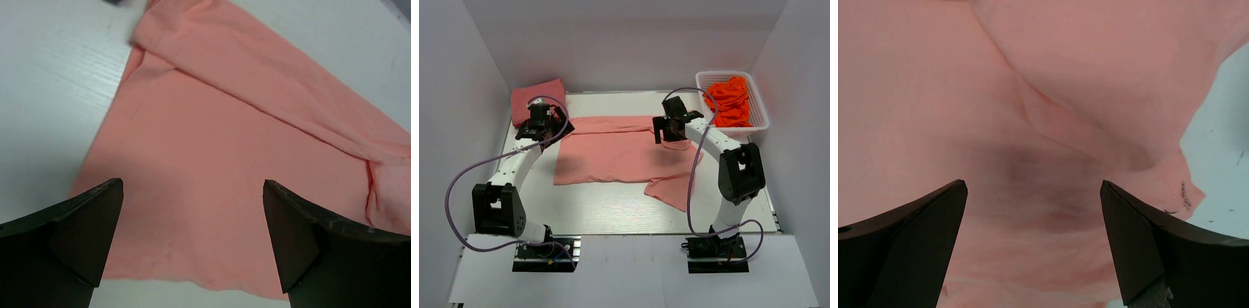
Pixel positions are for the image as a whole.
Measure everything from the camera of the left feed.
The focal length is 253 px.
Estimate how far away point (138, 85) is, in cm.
26.7
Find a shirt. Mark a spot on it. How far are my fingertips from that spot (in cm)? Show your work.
Where the fingertips would meet: pixel (191, 184), depth ≈ 14.9 cm
Shirt: pixel (244, 160), depth ≈ 33.3 cm
Ahead = object depth - fingertip depth = 33.3 - 14.9 = 18.4 cm
Right of the fingertips ≈ 6.3 cm
Down from the fingertips ≈ -1.1 cm
Total distance = √(ahead² + right² + down²) = √(18.4² + 6.3² + (-1.1)²) = 19.5 cm
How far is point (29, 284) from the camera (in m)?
0.072
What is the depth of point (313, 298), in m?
0.084
